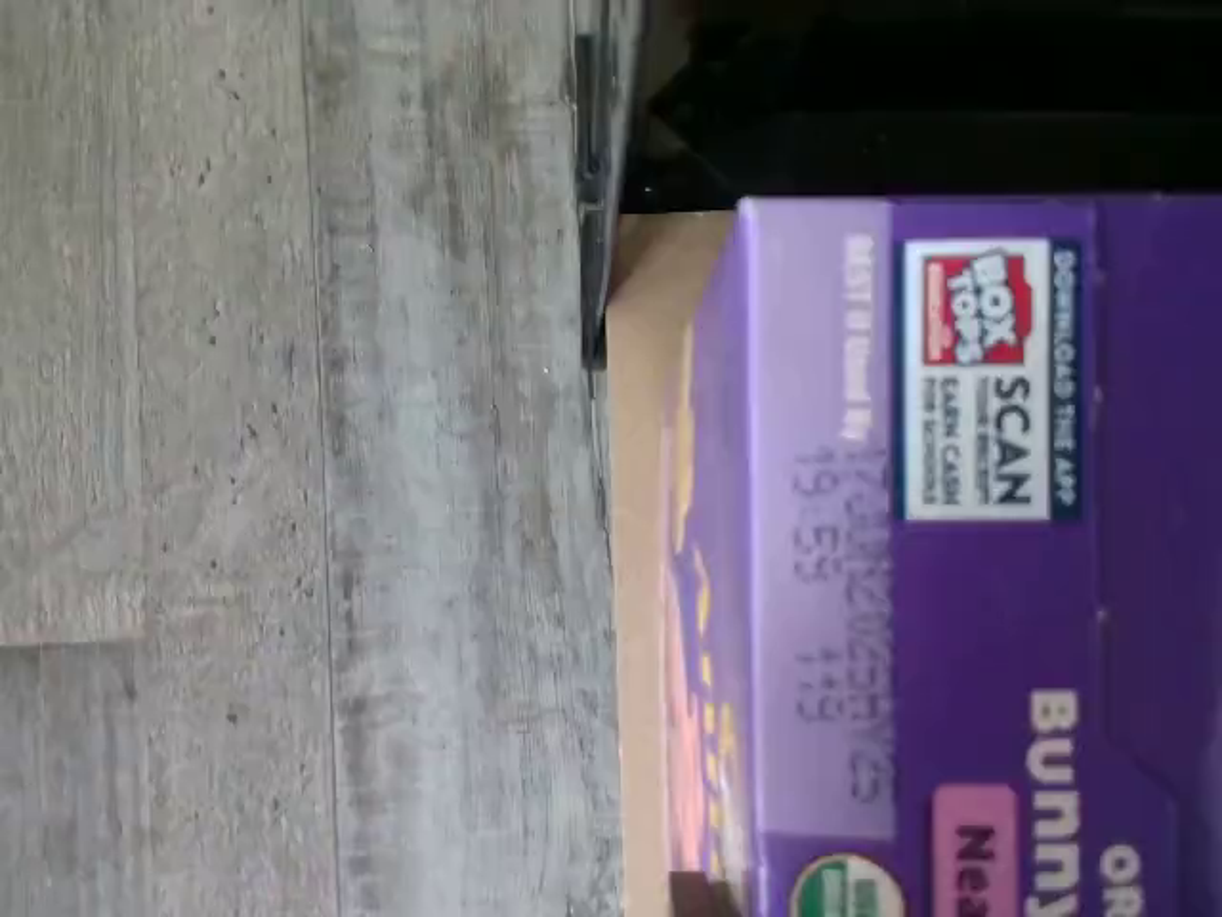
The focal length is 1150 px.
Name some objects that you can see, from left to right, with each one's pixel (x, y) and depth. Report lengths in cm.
brown cardboard box: [663, 266], 30.5 cm
black plastic object: [856, 96], 25.1 cm

